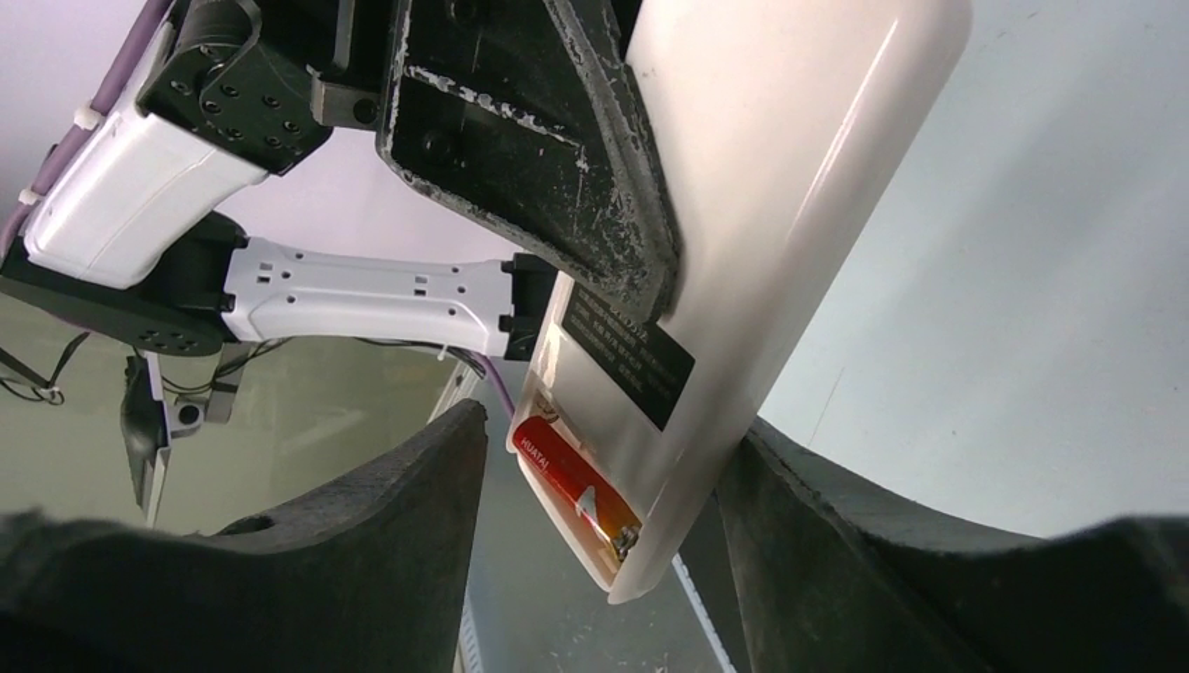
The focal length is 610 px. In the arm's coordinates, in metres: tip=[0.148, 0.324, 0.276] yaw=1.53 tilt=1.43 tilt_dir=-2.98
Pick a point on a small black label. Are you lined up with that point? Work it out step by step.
Small black label: at (637, 354)
Going straight down, the gripper lands at: (597, 408)
Gap right in the image ~ 0.035 m
Gap up in the image ~ -0.003 m
Image right, in the arm's axes = (cos(yaw), sin(yaw)) = (cos(1.53), sin(1.53)) = (0.041, 0.999)
Image up, in the arm's axes = (-sin(yaw), cos(yaw)) = (-0.999, 0.041)
Move = gap right * image right + gap up * image up = 0.035 * (0.041, 0.999) + (-0.003) * (-0.999, 0.041) = (0.004, 0.035) m
Target = tip + move = (0.148, 0.324) + (0.004, 0.035) = (0.152, 0.359) m
Distance to move = sqrt(0.004**2 + 0.035**2) = 0.035 m
Lined up (within 0.02 m)? 0.035 >= 0.02, so no
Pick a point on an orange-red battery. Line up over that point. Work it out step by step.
Orange-red battery: at (579, 484)
Going straight down, the gripper lands at: (597, 408)
Gap right in the image ~ 0.002 m
Gap up in the image ~ -0.020 m
Image right, in the arm's axes = (cos(yaw), sin(yaw)) = (cos(1.53), sin(1.53)) = (0.041, 0.999)
Image up, in the arm's axes = (-sin(yaw), cos(yaw)) = (-0.999, 0.041)
Move = gap right * image right + gap up * image up = 0.002 * (0.041, 0.999) + (-0.020) * (-0.999, 0.041) = (0.020, 0.001) m
Target = tip + move = (0.148, 0.324) + (0.020, 0.001) = (0.168, 0.325) m
Distance to move = sqrt(0.020**2 + 0.001**2) = 0.02002 m
Already lined up (within 0.02 m)? 0.02002 >= 0.02, so no
